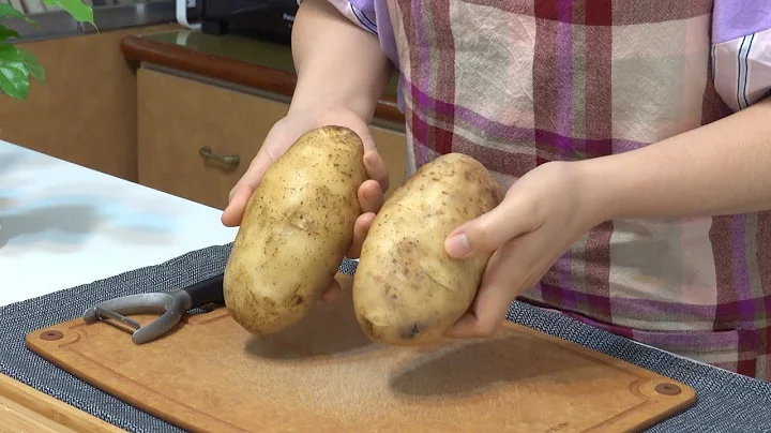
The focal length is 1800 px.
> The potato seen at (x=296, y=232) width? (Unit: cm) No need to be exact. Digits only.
8
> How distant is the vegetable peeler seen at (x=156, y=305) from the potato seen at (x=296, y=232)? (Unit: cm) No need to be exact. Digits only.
12
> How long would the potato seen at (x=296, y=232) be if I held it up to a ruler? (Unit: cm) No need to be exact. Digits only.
16
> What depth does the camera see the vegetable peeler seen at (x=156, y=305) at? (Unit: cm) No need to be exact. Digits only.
130
